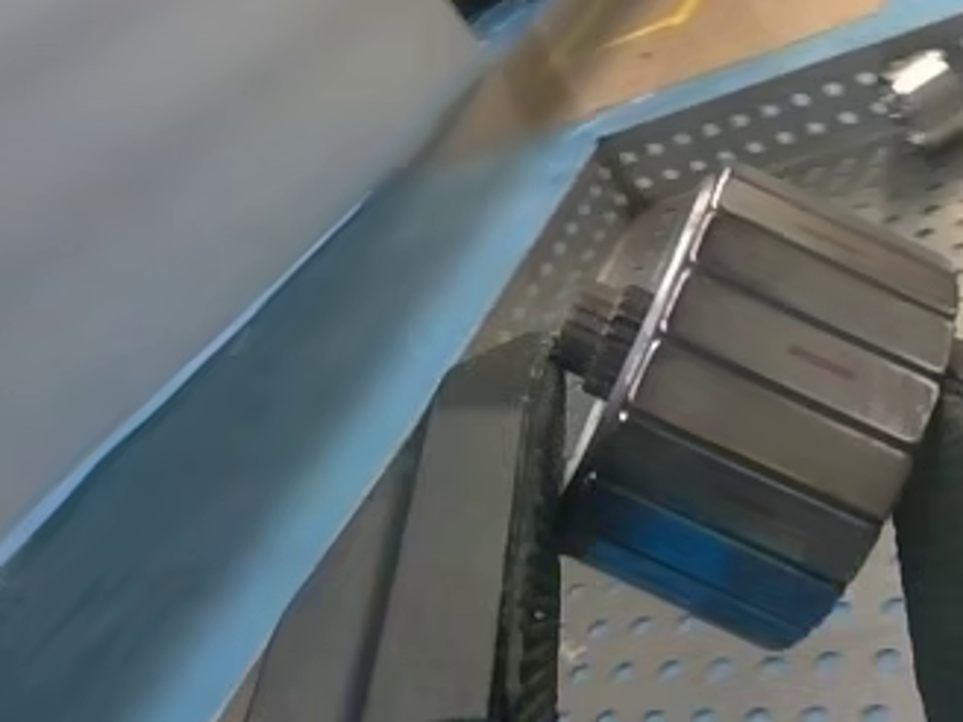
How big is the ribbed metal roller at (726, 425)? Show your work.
True size ≈ 3.2 cm
Opposite edges: (651, 591), (824, 211)
Size in the image = √((824 - 651)² + (591 - 211)²) = 418 px
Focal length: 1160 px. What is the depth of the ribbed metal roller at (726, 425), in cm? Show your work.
Distance from the camera = focal length · true size / size in the image = 1160 · 3.2 / 418 = 8.9 cm
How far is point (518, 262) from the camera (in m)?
0.47
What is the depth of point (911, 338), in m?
0.09
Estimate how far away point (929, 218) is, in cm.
39.7
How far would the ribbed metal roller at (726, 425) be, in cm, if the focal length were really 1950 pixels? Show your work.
Distance from the camera = focal length · true size / size in the image = 1950 · 3.2 / 418 = 14.9 cm
